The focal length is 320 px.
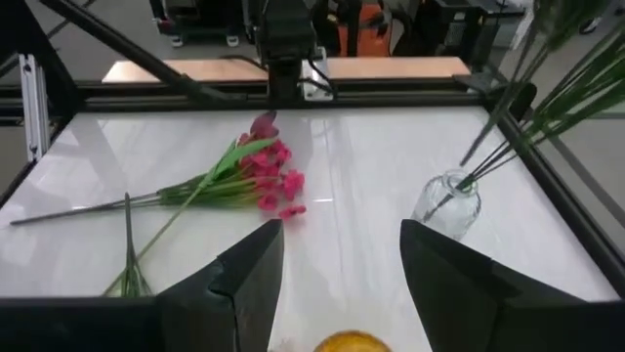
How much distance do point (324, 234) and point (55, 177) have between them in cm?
38.0

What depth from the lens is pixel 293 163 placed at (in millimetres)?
461

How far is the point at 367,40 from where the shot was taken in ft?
6.165

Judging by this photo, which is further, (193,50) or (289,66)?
(193,50)

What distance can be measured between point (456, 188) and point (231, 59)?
535mm

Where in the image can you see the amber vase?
(349, 343)

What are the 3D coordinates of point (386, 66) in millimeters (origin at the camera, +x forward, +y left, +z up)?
(651, -150, 229)

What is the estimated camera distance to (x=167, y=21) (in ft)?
7.858

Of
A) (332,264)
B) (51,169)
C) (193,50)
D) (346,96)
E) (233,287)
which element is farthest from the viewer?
(193,50)

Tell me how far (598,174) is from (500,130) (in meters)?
1.628

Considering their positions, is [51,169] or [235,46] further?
[235,46]

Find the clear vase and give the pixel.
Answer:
(448, 204)

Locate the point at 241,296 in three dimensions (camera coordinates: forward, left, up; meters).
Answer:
(0.062, 0.014, -0.024)

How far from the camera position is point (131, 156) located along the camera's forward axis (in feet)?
1.516

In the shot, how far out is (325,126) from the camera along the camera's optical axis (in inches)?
20.50

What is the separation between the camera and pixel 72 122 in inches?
20.18

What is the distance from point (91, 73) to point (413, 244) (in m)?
2.734

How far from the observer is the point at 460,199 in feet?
1.037

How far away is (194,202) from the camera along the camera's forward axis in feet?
1.328
